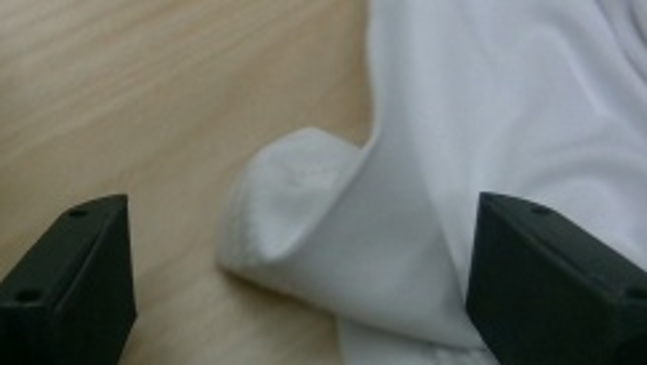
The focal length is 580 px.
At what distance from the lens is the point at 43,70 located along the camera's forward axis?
0.141 meters

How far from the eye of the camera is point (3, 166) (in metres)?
0.126

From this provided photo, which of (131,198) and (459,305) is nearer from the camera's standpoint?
(459,305)

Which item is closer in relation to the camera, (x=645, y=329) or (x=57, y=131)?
(x=645, y=329)

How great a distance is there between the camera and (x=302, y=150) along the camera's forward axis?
0.373 feet

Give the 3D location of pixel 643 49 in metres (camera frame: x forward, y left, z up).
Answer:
(0.145, -0.074, 0.031)

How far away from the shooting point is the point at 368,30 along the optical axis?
141 mm

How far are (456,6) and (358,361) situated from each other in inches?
3.62

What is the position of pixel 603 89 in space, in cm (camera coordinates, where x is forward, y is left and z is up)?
(13.6, -6.1, 2.1)

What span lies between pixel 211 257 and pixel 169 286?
11 mm

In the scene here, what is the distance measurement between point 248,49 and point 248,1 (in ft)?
0.058

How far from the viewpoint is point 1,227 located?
0.388 ft

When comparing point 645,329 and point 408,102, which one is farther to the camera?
point 408,102

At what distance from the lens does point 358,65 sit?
0.148 metres

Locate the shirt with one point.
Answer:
[331,233]

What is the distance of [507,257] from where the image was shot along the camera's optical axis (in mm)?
87

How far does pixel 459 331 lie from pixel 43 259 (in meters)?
0.063

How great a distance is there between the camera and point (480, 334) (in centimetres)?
9.3
